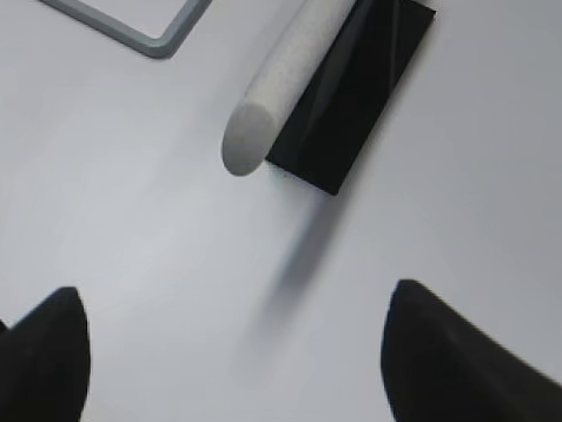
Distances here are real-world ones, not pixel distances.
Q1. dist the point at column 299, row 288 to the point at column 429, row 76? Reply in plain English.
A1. Straight-line distance, the point at column 299, row 288 to the point at column 429, row 76: 170 mm.

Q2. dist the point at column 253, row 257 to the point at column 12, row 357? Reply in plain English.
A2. Straight-line distance, the point at column 253, row 257 to the point at column 12, row 357: 257 mm.

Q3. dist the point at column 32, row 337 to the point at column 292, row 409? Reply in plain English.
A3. Straight-line distance, the point at column 32, row 337 to the point at column 292, row 409: 246 mm.

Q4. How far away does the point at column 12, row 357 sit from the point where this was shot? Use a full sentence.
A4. From where the picture was taken, the point at column 12, row 357 is about 86 mm away.

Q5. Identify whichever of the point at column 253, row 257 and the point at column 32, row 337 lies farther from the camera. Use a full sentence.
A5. Of the two, the point at column 253, row 257 and the point at column 32, row 337, the farther is the point at column 253, row 257.

